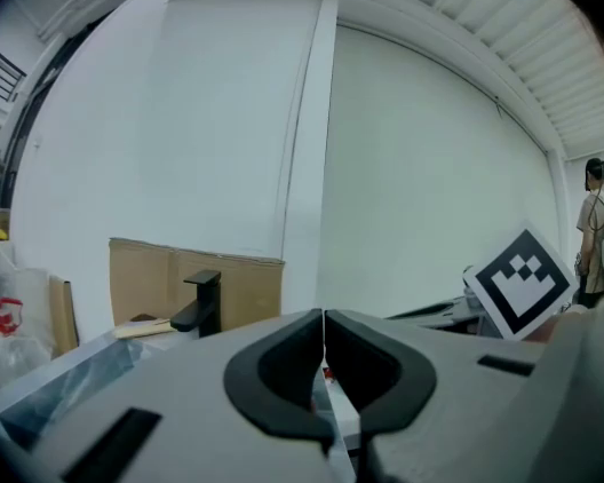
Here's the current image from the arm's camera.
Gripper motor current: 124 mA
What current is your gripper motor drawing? 124 mA
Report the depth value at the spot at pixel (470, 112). around 786 millimetres
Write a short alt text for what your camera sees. Gripper facing white walls and cardboard
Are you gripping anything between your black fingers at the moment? No, I don't appear to be holding anything between my fingers.
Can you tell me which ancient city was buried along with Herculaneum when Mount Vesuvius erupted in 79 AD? Pompeii was buried along with Herculaneum in that eruption.
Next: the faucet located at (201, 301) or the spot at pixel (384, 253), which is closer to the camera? the faucet located at (201, 301)
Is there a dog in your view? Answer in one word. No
